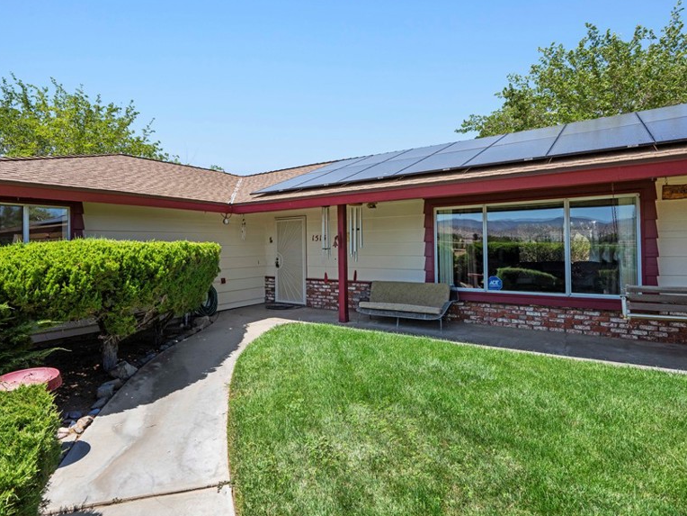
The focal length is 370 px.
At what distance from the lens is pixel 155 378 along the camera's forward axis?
5.15 metres

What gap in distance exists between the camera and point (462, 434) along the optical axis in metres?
3.34

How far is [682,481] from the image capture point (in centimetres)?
272

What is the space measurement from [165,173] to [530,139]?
28.3ft

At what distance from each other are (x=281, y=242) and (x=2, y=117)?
21043 millimetres

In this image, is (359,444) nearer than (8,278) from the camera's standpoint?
Yes

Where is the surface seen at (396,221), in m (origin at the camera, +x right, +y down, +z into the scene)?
(1.18, -0.85, 8.48)

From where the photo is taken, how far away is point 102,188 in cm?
635

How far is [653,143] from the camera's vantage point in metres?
5.08

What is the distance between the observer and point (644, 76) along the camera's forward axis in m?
16.4

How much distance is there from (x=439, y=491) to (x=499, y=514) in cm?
39

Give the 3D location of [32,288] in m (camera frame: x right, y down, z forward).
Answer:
(-3.48, 0.34, 4.10)

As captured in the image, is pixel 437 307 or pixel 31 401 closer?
pixel 31 401

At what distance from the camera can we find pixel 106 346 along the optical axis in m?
5.26

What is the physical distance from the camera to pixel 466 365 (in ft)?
16.0

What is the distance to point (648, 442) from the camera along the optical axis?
3.18m

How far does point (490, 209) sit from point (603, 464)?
5118mm

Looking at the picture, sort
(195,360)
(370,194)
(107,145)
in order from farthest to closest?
(107,145) > (370,194) > (195,360)

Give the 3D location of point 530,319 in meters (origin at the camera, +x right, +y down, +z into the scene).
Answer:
(3.41, 1.11, 7.06)

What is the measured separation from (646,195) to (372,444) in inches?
234

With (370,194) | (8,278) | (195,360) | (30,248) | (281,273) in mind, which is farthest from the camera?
(281,273)

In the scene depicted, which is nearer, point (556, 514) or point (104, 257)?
point (556, 514)

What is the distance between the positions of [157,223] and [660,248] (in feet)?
30.4
